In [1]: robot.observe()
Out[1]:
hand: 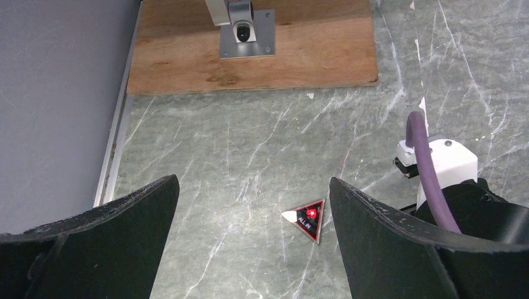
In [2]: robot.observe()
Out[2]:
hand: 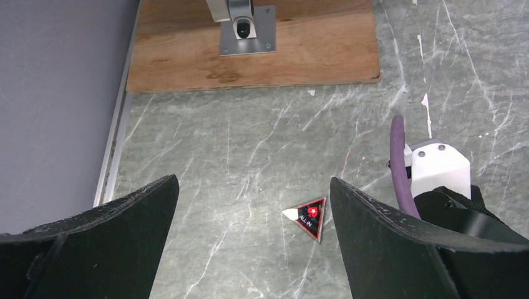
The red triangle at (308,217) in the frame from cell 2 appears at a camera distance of 0.390m.
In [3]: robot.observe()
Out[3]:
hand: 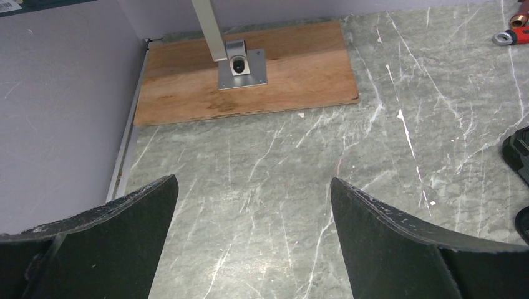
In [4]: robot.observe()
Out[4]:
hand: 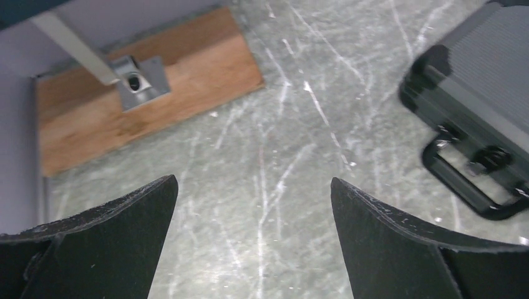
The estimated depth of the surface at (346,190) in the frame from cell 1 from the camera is 0.121m.
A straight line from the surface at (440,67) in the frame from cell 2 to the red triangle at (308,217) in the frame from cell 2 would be 0.323m long.
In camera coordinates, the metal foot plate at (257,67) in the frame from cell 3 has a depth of 0.558m.
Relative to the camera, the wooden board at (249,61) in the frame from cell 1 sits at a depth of 0.473m.
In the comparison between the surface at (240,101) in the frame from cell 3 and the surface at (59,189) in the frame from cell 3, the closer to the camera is the surface at (59,189) in the frame from cell 3.
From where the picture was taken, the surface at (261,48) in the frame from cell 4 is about 0.538m away.
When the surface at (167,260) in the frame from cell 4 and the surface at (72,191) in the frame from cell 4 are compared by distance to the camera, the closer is the surface at (167,260) in the frame from cell 4.
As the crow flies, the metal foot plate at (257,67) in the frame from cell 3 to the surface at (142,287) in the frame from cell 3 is 0.505m.
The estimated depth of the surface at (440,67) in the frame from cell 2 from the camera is 0.433m.
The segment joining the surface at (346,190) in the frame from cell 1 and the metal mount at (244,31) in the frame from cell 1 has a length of 0.389m.
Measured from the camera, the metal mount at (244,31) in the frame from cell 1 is 0.439m away.
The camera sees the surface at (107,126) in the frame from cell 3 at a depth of 0.533m.
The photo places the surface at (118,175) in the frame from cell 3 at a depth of 0.522m.
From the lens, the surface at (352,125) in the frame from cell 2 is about 0.426m away.
